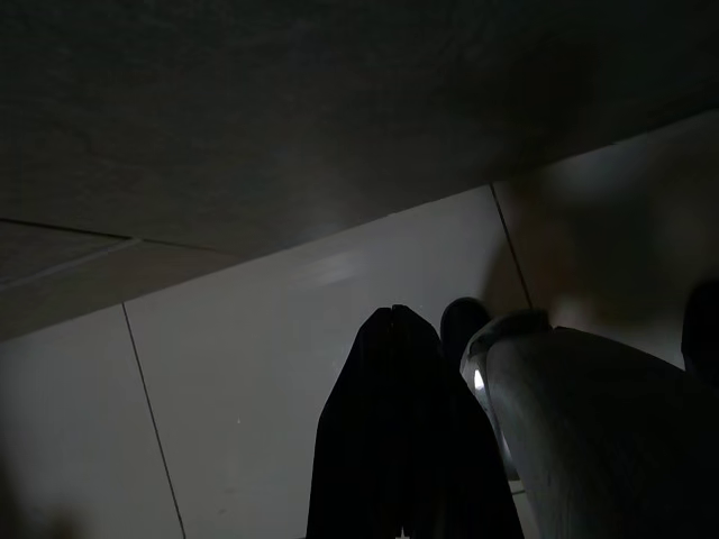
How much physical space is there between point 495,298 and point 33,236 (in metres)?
0.505

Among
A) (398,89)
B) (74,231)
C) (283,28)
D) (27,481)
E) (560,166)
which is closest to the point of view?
(283,28)

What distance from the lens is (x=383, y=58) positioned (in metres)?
0.164

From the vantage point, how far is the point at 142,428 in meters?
0.728

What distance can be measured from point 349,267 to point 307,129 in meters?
0.426

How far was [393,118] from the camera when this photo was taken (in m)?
0.223

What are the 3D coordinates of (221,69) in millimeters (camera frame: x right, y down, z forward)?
(-44, -65, 143)

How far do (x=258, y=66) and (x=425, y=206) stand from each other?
0.476 metres

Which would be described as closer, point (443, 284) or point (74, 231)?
point (74, 231)

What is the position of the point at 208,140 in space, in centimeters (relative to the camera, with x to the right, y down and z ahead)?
(-6.6, -5.6, 19.4)

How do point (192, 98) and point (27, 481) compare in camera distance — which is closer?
point (192, 98)

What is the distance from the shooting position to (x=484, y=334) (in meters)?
0.338

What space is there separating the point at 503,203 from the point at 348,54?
0.465 meters

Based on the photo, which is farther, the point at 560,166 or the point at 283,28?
the point at 560,166

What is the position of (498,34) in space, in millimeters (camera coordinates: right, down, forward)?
(52, -90, 168)

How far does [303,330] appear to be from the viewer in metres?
0.655

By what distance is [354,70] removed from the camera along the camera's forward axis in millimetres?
168

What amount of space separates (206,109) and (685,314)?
61.3 centimetres

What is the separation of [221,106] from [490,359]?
0.653 ft

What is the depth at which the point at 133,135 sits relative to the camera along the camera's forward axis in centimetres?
17.2

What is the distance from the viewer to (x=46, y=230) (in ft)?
0.812

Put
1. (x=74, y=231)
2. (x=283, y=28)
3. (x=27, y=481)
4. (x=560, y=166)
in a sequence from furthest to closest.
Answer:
1. (x=27, y=481)
2. (x=560, y=166)
3. (x=74, y=231)
4. (x=283, y=28)

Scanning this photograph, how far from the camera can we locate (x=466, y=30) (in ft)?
0.526
